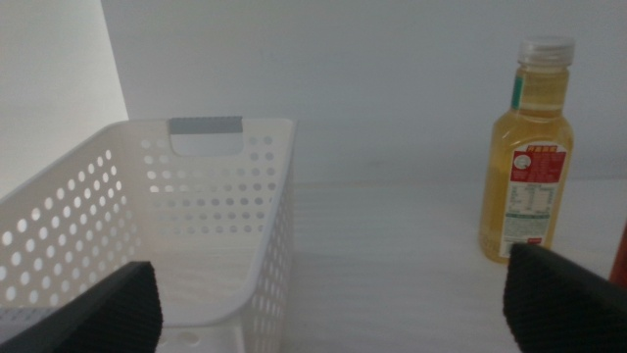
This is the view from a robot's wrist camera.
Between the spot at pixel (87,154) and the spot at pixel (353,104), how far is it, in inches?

13.1 inches

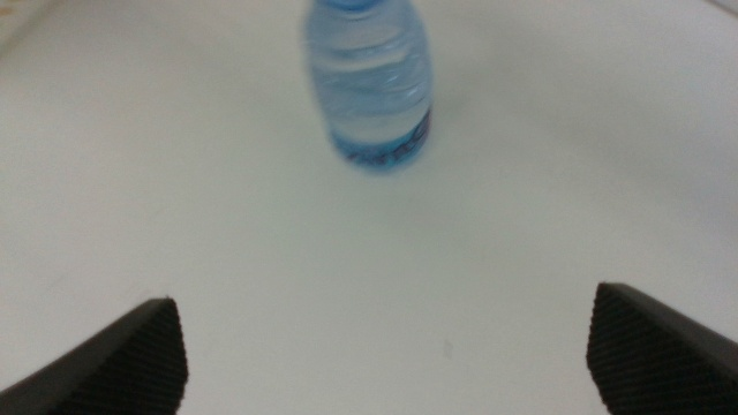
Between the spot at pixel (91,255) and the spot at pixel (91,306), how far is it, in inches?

1.3 inches

